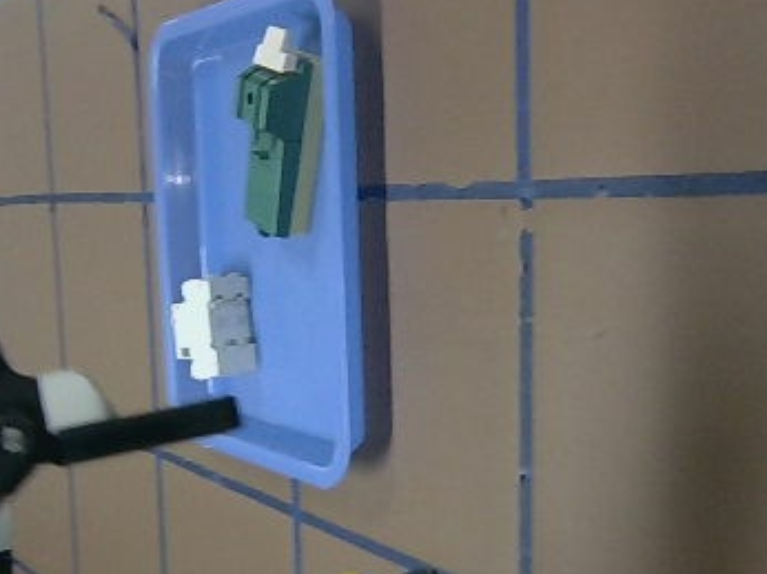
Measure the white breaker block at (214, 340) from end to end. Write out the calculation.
Actual span ≈ 7.2 cm
Edges: (207, 278), (219, 375)
Apparent span = √((219 − 207)² + (375 − 278)²) = 98 px
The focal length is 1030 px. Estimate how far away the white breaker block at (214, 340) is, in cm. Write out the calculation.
Distance from the camera = focal length × actual span / apparent span = 1030 × 7.2 / 98 = 75.7 cm
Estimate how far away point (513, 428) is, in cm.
56.3
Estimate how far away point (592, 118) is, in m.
0.498
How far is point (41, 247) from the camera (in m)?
1.109
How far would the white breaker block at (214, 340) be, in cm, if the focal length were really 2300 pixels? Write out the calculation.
Distance from the camera = focal length × actual span / apparent span = 2300 × 7.2 / 98 = 169.0 cm
